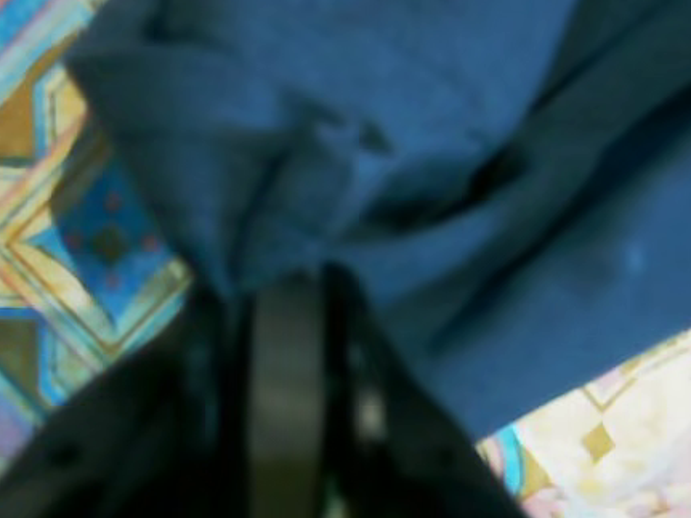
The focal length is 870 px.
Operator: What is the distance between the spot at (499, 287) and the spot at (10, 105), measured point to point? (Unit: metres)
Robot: 0.119
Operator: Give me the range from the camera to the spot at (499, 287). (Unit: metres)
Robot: 0.195
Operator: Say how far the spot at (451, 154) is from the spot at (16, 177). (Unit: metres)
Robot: 0.100
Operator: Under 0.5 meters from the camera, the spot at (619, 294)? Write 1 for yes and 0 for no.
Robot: 1
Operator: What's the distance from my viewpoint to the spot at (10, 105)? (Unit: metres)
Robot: 0.203
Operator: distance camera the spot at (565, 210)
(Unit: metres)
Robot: 0.199
